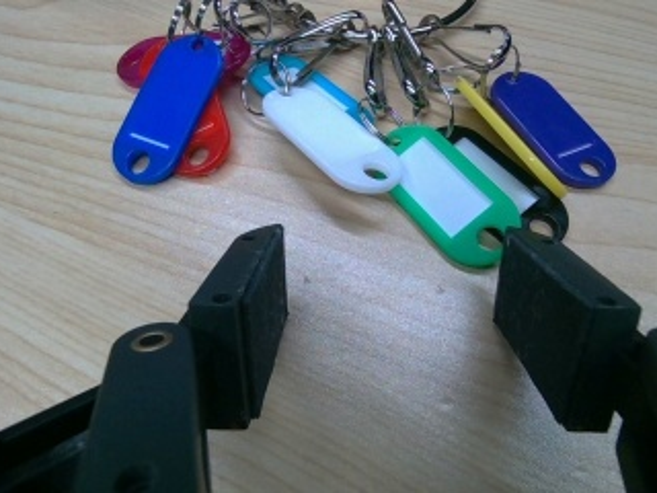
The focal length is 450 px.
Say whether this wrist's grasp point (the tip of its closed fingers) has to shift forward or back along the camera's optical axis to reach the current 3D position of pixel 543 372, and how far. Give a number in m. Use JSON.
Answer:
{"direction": "back", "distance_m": 0.036}

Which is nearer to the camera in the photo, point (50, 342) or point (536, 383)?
point (536, 383)

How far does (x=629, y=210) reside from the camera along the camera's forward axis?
0.392ft

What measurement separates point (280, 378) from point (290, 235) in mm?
38

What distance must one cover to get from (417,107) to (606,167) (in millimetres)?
58

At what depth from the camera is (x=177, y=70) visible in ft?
0.43

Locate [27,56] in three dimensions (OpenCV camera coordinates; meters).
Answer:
(-0.104, -0.066, 0.161)

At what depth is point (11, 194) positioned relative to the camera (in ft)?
0.43

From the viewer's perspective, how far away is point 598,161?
0.12 meters

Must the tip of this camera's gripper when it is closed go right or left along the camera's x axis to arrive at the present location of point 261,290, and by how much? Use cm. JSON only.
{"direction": "left", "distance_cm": 2.7}

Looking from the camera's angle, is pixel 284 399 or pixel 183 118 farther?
pixel 183 118

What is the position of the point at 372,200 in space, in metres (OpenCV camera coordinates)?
(0.012, -0.013, 0.124)

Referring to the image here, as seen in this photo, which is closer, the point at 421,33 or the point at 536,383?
the point at 536,383

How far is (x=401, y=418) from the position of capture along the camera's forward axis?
9.7 centimetres

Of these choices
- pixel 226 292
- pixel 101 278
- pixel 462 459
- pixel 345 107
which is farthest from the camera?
pixel 345 107

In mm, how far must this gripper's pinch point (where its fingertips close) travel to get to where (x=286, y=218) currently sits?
33

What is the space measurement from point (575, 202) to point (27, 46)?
0.19m

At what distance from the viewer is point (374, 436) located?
9.5 cm

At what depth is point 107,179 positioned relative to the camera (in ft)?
0.43

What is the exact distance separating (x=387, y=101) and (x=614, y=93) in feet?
0.25

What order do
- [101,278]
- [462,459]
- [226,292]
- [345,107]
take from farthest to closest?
[345,107] → [101,278] → [462,459] → [226,292]

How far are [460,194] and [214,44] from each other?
0.08 m

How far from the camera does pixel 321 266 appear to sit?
115 millimetres

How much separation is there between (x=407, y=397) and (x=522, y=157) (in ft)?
0.24

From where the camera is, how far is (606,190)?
0.404ft

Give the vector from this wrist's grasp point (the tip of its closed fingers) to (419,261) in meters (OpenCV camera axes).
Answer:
(0.008, -0.002, 0.003)

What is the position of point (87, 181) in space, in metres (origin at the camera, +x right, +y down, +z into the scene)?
(-0.069, -0.019, 0.132)
